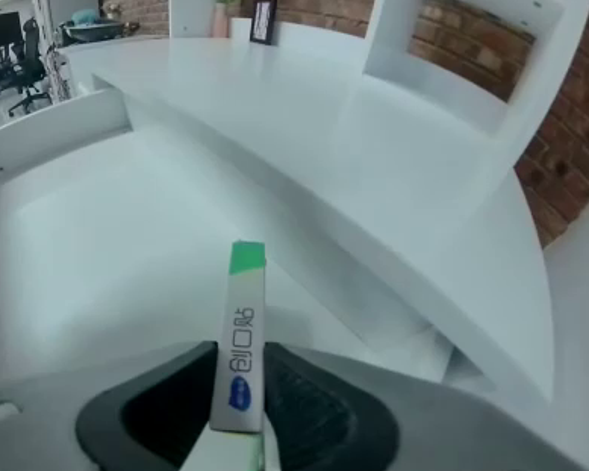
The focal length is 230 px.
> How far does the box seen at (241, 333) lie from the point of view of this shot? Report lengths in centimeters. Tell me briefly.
10.7 cm or so.
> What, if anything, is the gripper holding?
It is holding a slim white box with a green end and Chinese characters printed on it.
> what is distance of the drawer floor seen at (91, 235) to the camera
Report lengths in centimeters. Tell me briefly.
About 17.2 cm from the camera.
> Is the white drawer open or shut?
Open
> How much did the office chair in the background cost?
The photo can't tell us what the chair cost.
